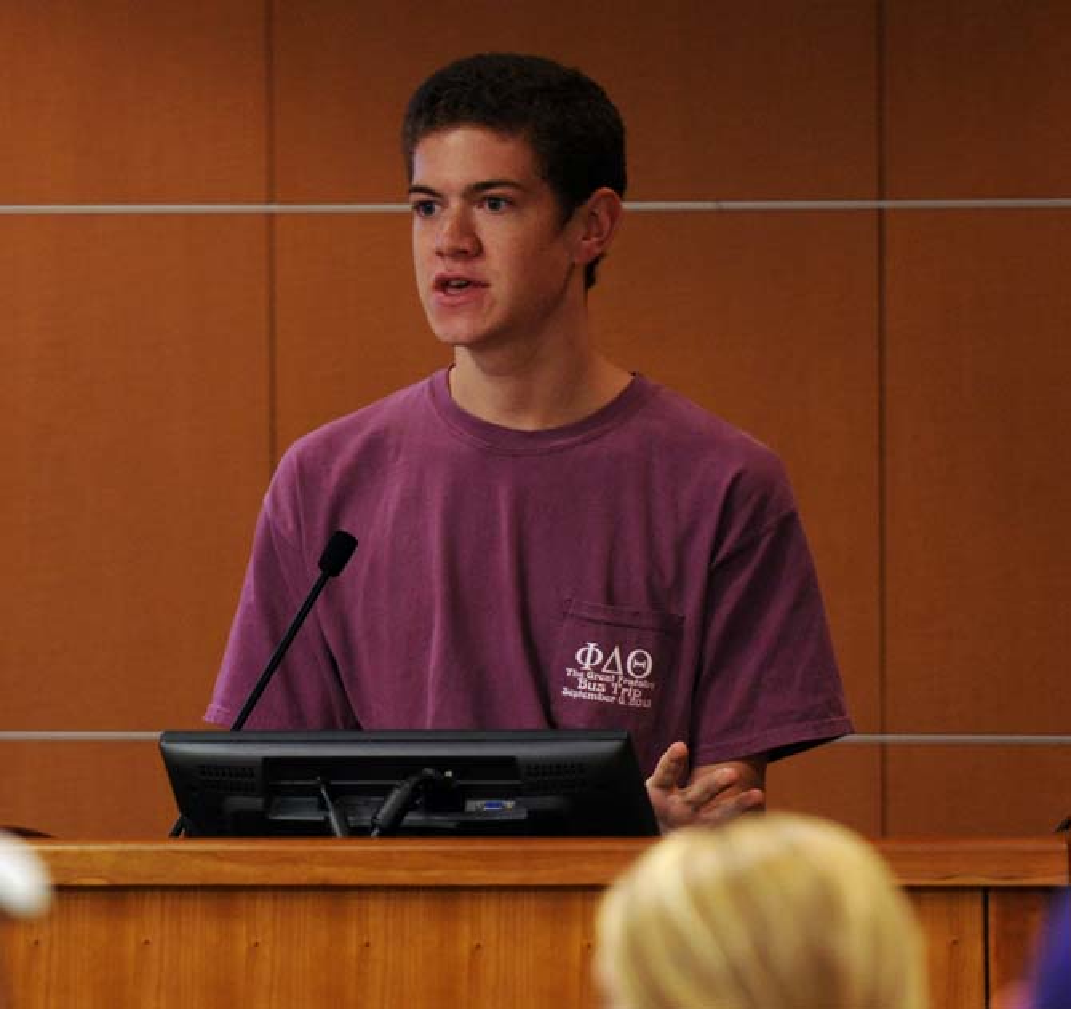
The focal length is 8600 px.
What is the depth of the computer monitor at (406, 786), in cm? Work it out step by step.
Edge pixels: (168, 783), (645, 783)
Actual size across the line of sight ≈ 36.9 cm
Size in pixels = 645 - 168 = 477 px
Distance from the camera = focal length × actual size / size in pixels = 8600 × 36.9 / 477 = 665.3 cm
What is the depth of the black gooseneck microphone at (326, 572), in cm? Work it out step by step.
Edge pixels: (346, 530), (169, 833)
Actual size across the line of sight ≈ 27.8 cm
Size in pixels = √((346 - 169)² + (833 - 530)²) = 351 px
Distance from the camera = focal length × actual size / size in pixels = 8600 × 27.8 / 351 = 681.1 cm
